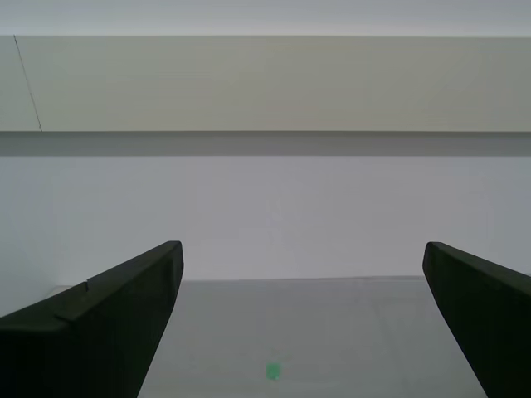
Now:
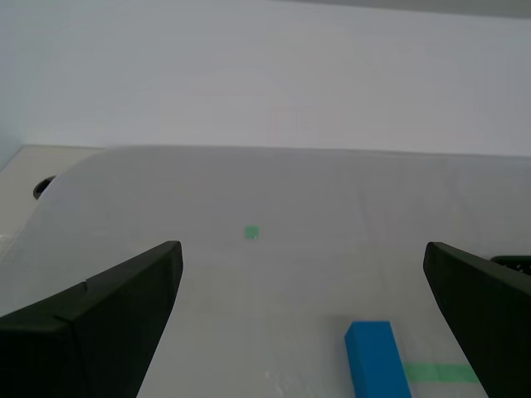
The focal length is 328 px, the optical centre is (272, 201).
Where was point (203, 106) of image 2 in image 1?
[222, 243]
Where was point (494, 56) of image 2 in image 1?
[482, 185]
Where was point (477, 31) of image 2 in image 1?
[461, 167]
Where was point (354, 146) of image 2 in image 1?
[368, 272]
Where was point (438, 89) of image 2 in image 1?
[439, 216]
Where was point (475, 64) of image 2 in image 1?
[467, 192]
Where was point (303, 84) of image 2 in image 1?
[313, 219]
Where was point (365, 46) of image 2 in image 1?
[365, 185]
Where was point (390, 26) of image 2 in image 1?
[384, 168]
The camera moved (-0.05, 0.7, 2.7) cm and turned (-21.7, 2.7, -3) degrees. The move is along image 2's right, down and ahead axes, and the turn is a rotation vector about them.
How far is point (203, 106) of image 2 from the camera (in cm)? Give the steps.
Match in image 1: (222, 243)
Lens distortion: small
Without the rotation = (222, 243) rotated by (21.7, -2.7, 3) degrees = (206, 113)
Shift in y = 113 − 106 = 7 px, too small to triangulate
Estimated depth ≈ 53.3 cm
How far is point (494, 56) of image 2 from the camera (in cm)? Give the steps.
Match in image 1: (482, 185)
Lens distortion: small
Without the rotation = (482, 185) rotated by (21.7, -2.7, 3) degrees = (482, 66)
Shift in x = 482 − 494 = -12 px
Pixels from centre = 482 − 272 = 210 px
Depth = (focal length × move right − pixels from centre × move ahead) ÷ shift = (328 × (-0.05) − 210 × 2.7) ÷ (-12) = (-16.4 − 567) ÷ (-12) = -583.4 ÷ (-12) = 48.6 cm
